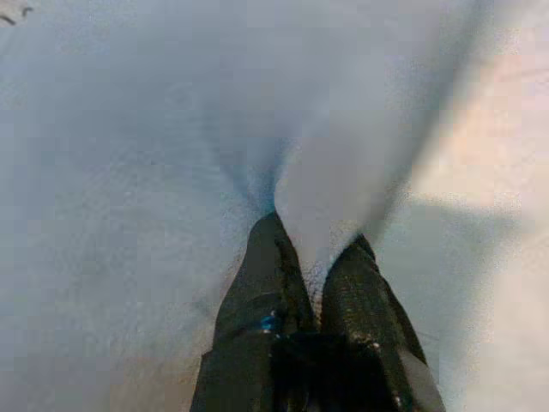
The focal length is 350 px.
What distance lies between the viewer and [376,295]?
0.064 metres

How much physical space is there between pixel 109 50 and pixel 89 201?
5.1 centimetres

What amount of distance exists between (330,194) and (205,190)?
0.118 feet

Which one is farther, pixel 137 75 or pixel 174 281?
pixel 137 75

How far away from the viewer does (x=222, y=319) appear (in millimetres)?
66

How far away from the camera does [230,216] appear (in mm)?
95

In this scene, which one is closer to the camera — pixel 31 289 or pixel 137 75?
pixel 31 289

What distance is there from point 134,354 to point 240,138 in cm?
6.0

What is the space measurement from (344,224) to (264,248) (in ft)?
0.058

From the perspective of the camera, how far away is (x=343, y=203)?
0.077m

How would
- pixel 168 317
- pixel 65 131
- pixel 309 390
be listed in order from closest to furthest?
pixel 309 390 → pixel 168 317 → pixel 65 131

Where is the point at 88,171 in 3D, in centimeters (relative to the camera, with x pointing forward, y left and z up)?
(9.9, 5.1, 1.0)

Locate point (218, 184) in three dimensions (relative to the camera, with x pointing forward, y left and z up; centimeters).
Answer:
(9.8, 1.5, 0.6)

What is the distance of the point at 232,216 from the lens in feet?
0.312

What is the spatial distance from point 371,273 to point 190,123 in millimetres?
67

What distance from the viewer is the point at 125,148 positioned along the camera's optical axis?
10.1cm

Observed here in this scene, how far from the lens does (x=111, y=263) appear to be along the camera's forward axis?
8.9 centimetres

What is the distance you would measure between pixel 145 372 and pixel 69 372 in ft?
0.059

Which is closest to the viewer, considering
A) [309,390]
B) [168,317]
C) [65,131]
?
[309,390]

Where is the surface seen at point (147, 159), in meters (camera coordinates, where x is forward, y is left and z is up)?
(0.100, 0.035, 0.013)

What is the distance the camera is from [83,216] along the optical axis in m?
0.094

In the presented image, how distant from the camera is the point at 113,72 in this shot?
109mm
